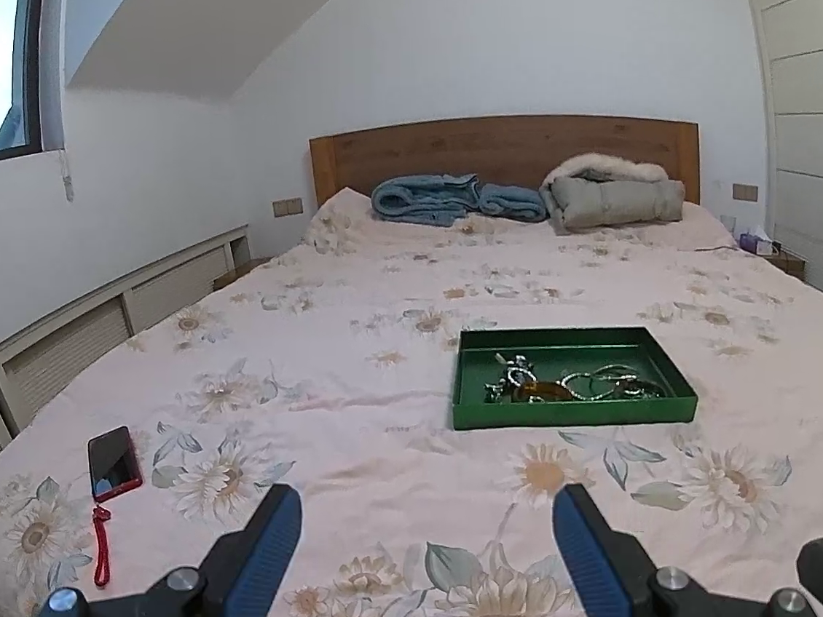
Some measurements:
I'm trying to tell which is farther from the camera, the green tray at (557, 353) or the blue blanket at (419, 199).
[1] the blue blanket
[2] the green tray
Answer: [1] the blue blanket
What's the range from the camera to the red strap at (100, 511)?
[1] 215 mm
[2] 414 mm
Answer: [2] 414 mm
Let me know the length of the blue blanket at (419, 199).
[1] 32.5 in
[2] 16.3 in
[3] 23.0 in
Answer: [2] 16.3 in
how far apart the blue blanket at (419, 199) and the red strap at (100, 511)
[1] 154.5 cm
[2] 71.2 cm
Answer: [1] 154.5 cm
